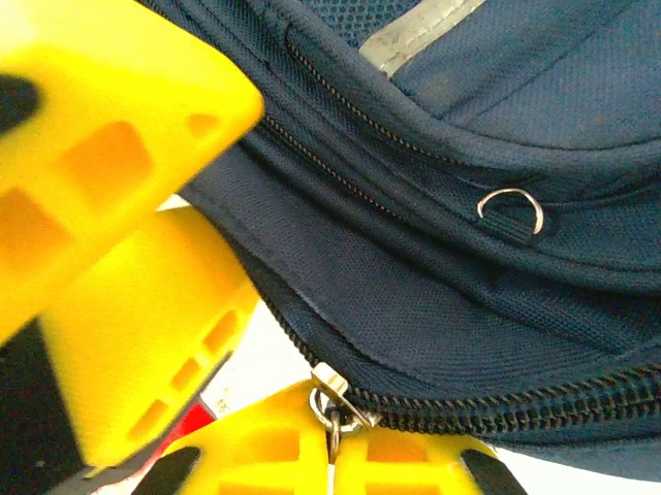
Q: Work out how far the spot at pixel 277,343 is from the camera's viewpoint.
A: 17.2 cm.
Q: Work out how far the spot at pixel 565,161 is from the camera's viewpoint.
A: 9.3 cm.
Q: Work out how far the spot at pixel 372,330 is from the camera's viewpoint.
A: 8.3 cm.
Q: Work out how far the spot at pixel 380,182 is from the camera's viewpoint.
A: 9.9 cm.
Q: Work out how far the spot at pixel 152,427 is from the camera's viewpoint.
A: 7.8 cm.
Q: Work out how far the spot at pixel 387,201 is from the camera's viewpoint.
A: 10.0 cm.
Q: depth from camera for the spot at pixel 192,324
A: 8.2 cm.
